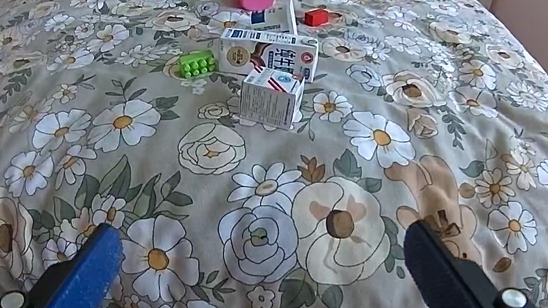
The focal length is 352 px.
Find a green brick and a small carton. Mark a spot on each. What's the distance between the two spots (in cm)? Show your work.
Green brick: at (198, 65), depth ≈ 43.1 cm
Small carton: at (270, 99), depth ≈ 34.6 cm
Offset across the image ≈ 10.2 cm
Depth offset = 43.1 - 34.6 = 8.5 cm
Straight-line distance = sqrt(offset across the image^2 + depth offset^2) = sqrt(10.2^2 + 8.5^2) = 13.3 cm
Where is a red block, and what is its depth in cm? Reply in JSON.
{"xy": [317, 17], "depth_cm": 56.8}
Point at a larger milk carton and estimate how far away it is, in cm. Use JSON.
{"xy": [270, 56], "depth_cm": 42.0}
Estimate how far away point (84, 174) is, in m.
0.30
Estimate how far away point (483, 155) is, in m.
0.36
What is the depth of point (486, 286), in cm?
7.2
